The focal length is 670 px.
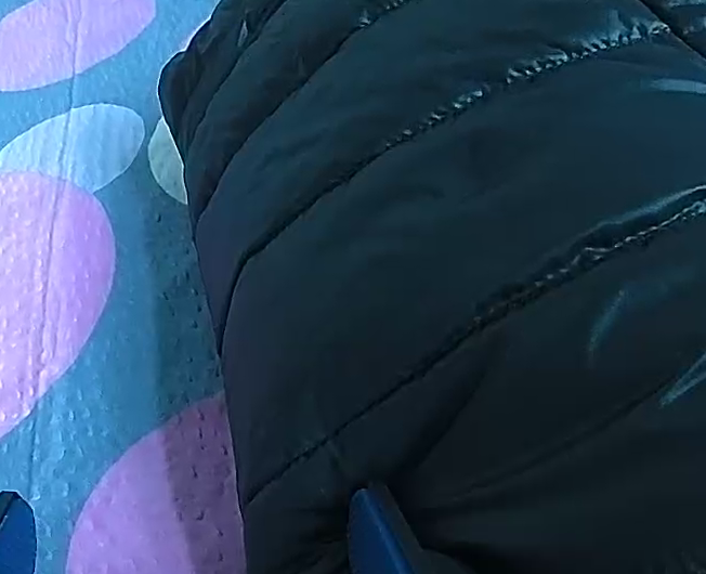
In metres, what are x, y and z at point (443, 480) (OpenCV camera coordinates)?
(0.016, 0.032, 0.111)

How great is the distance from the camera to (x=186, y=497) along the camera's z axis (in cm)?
17.0

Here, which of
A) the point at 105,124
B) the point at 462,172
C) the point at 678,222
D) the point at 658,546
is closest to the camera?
the point at 658,546

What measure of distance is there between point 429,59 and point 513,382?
77 mm

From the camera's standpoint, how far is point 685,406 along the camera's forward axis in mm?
97

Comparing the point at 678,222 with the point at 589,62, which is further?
the point at 589,62

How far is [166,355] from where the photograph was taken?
0.21 metres

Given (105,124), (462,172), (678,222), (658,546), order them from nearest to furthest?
(658,546) < (678,222) < (462,172) < (105,124)

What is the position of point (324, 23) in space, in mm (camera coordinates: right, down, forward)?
(-5, -72, 173)

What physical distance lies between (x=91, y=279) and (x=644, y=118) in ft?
0.64

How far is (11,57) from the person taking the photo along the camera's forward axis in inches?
15.02

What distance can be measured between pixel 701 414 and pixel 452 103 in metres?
0.08

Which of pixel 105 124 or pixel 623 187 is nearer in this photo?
pixel 623 187

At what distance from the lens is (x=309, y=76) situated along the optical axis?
172 millimetres

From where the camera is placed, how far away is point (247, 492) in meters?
0.13

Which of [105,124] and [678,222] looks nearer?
[678,222]

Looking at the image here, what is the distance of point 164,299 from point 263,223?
0.09m

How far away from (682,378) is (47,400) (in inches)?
7.19

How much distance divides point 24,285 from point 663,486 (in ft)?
0.75

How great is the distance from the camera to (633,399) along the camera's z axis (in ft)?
0.33

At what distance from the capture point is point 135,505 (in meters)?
0.17

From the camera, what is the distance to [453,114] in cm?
13.8

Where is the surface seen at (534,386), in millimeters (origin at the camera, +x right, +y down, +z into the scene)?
(30, 16, 108)
